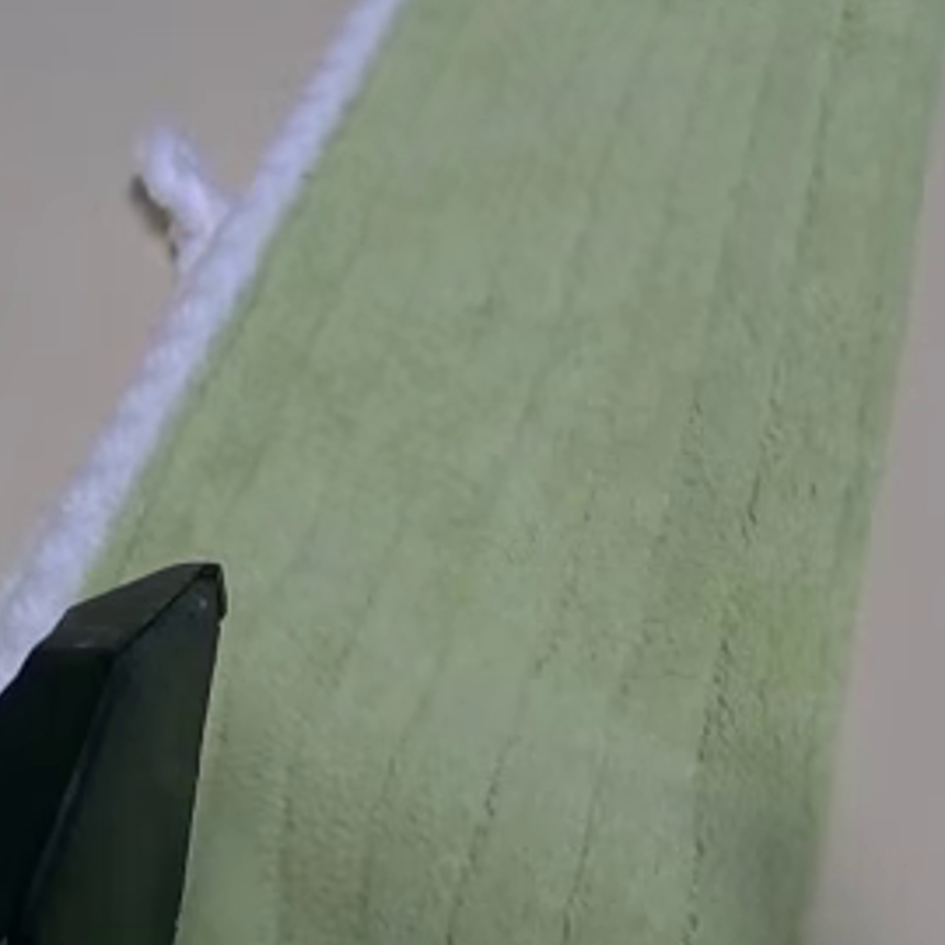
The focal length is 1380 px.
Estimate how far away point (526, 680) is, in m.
0.203
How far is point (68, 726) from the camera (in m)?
0.091
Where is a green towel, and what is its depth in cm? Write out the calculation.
Position in the image: (523, 456)
Edges: (188, 402), (865, 515)
Size in pixels = √((865 - 188)² + (515 - 402)²) = 686 px
Actual size ≈ 11.7 cm
Depth = focal length × actual size / size in pixels = 1380 × 11.7 / 686 = 23.5 cm
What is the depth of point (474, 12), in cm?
31.1
